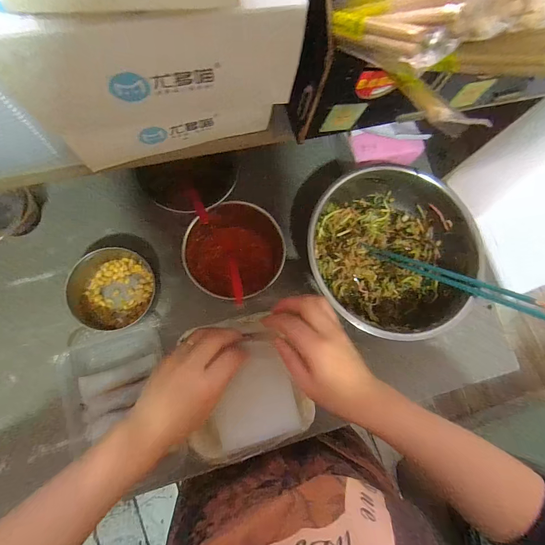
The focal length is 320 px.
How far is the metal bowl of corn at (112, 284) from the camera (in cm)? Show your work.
Opposite edges: (65, 287), (158, 287)
True size ≈ 11.7 cm
Size in the image = 158 - 65 = 93 px
Distance from the camera = focal length × true size / size in the image = 320 × 11.7 / 93 = 40.3 cm
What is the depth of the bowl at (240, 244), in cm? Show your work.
Opposite edges: (181, 250), (286, 250)
True size ≈ 13.1 cm
Size in the image = 286 - 181 = 105 px
Distance from the camera = focal length × true size / size in the image = 320 × 13.1 / 105 = 39.9 cm
